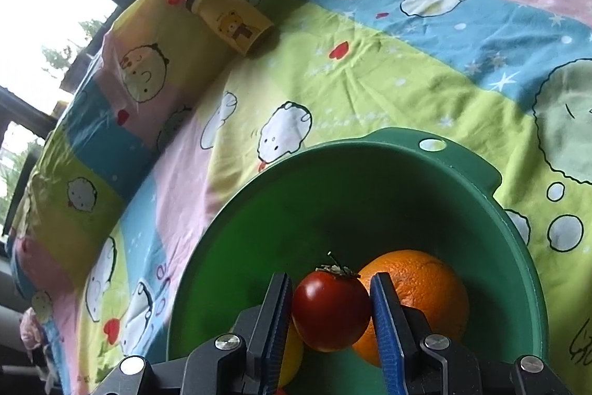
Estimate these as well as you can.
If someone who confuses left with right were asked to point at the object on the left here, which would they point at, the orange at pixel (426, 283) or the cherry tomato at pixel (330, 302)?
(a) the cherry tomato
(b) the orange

b

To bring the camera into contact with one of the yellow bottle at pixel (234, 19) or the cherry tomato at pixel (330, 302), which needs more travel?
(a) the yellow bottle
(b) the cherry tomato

a

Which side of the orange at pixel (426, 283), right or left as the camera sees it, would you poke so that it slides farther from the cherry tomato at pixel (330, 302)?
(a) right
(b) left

b

